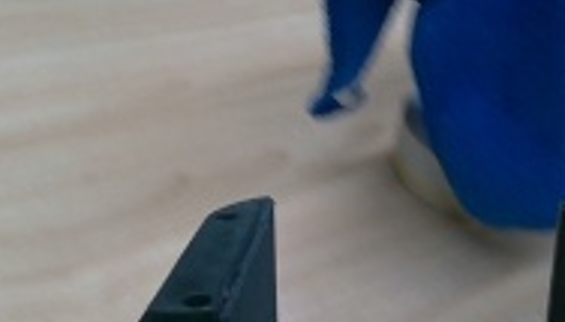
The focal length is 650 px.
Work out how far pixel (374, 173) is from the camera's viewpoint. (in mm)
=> About 274 millimeters.
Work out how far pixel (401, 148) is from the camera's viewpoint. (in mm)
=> About 263 millimeters.
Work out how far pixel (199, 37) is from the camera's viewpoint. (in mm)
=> About 347 millimeters.
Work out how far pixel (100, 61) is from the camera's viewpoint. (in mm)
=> About 323 millimeters.
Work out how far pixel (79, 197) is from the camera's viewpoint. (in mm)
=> About 251 millimeters.
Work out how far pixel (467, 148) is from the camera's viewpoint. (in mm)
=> About 207 millimeters.
